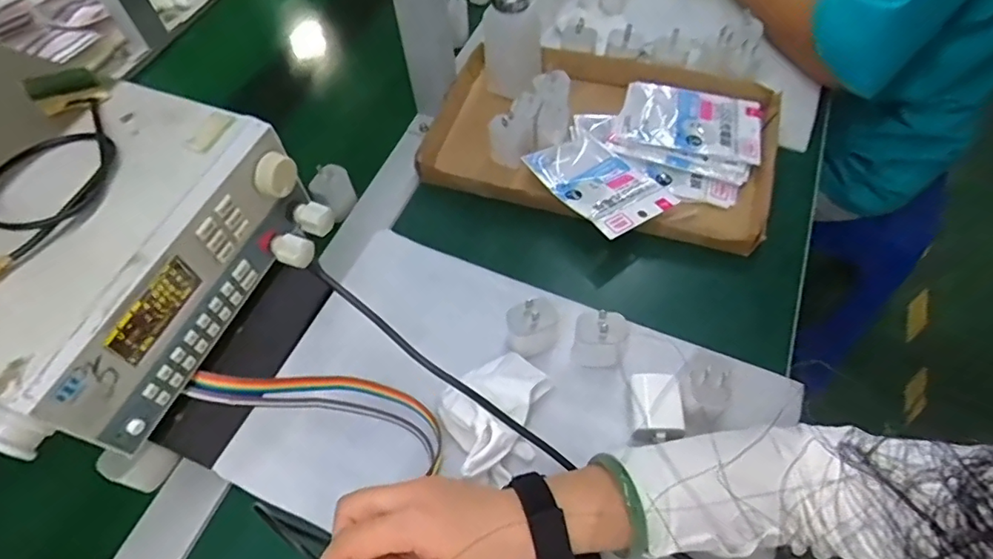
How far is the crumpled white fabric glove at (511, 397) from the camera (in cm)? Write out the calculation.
Edge pixels: (498, 356), (498, 486)
Real size ≈ 10.4 cm
Apparent size = 486 − 356 = 130 px
Focal length ≈ 550 px
Distance from the camera = focal length × real size ÷ apparent size = 550 × 10.4 ÷ 130 = 44.0 cm
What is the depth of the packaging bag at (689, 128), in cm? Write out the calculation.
Edge pixels: (617, 115), (761, 140)
Real size ≈ 16.2 cm
Apparent size = √((761 − 617)² + (140 − 115)²) = 146 px
Distance from the camera = focal length × real size ÷ apparent size = 550 × 16.2 ÷ 146 = 61.0 cm
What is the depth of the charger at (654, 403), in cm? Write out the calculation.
Edge pixels: (657, 373), (657, 442)
Real size ≈ 5.6 cm
Apparent size = 442 − 373 = 69 px
Distance from the camera = focal length × real size ÷ apparent size = 550 × 5.6 ÷ 69 = 44.6 cm
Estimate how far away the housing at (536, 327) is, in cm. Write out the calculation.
Edge pixels: (532, 298), (532, 357)
Real size ≈ 5.1 cm
Apparent size = 357 − 298 = 59 px
Distance from the camera = focal length × real size ÷ apparent size = 550 × 5.1 ÷ 59 = 47.5 cm
